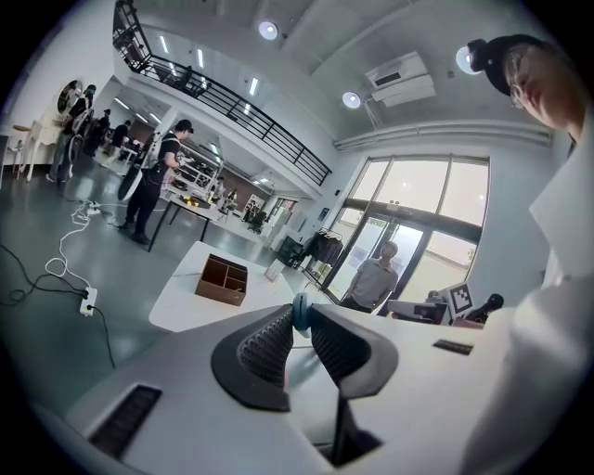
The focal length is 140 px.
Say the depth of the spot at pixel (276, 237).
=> Somewhere near 4.919m.
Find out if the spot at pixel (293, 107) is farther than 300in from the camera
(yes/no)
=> no
